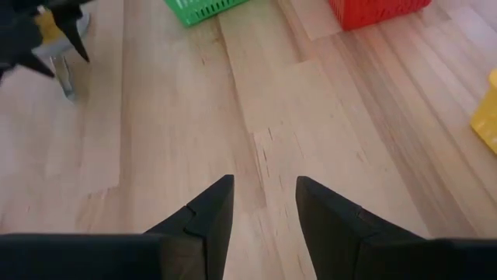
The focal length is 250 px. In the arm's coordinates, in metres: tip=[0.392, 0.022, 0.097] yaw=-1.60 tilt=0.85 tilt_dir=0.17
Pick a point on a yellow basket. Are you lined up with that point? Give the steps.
Yellow basket: pixel (484, 121)
Where the gripper would land if it went straight down: (289, 223)
Error right in the picture ≈ 0.153 m
Error up in the picture ≈ 0.066 m
Picture right, in the arm's axes = (cos(yaw), sin(yaw)) = (cos(-1.60), sin(-1.60)) = (-0.029, -1.000)
Picture up, in the arm's axes = (-sin(yaw), cos(yaw)) = (1.000, -0.029)
Move = error right · picture right + error up · picture up = 0.153 · (-0.029, -1.000) + 0.066 · (1.000, -0.029) = (0.062, -0.155) m
Goal = tip + move = (0.392, 0.022) + (0.062, -0.155) = (0.454, -0.133) m
Length of the move = √(0.062² + (-0.155)²) = 0.167 m
Lined up (within 0.02 m)? 0.167 ≥ 0.02, so no
